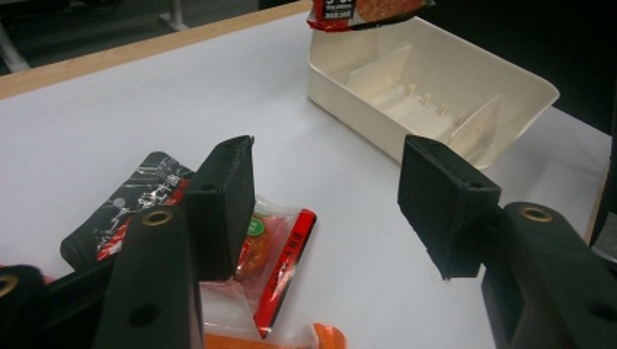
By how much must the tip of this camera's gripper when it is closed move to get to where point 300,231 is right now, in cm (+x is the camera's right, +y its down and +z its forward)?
(-1.1, 5.0, 14.6)

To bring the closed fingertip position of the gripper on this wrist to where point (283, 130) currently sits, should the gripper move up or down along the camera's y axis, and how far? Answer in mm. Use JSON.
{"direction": "up", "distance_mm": 45}

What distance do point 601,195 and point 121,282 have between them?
0.477 m

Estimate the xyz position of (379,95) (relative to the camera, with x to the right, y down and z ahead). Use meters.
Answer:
(0.092, -0.105, 0.414)

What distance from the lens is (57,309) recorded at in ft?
0.200

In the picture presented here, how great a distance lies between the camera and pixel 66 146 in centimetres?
29.0

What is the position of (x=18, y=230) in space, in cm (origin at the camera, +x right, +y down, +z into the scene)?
(-21.4, 4.1, 23.1)

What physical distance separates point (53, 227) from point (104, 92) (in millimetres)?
175

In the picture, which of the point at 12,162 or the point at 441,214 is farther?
the point at 12,162

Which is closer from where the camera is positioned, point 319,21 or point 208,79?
point 319,21

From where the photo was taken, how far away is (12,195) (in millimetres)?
249

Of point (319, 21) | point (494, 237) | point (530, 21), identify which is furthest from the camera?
point (530, 21)

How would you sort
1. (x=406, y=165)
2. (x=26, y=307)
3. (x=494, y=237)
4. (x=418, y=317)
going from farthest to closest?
(x=418, y=317), (x=406, y=165), (x=494, y=237), (x=26, y=307)

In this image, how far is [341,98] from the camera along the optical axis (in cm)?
34.1

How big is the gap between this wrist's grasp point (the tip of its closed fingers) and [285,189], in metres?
0.190

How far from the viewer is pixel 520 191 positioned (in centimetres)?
34.2

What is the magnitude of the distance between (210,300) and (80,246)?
9.2 cm

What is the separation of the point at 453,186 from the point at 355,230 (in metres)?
0.200

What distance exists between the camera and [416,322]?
9.08 inches

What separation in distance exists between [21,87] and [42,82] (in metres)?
0.021

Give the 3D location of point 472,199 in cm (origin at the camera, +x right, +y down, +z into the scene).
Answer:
(4.0, 0.6, 7.8)

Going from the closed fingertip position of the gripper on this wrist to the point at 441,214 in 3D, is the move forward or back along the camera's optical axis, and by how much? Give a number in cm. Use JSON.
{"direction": "back", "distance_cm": 2.1}

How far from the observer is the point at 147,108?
340mm

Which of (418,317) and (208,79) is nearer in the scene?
(418,317)

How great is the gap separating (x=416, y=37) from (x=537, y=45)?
225mm

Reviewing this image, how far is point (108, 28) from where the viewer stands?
1.691 metres

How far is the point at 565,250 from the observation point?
61 millimetres
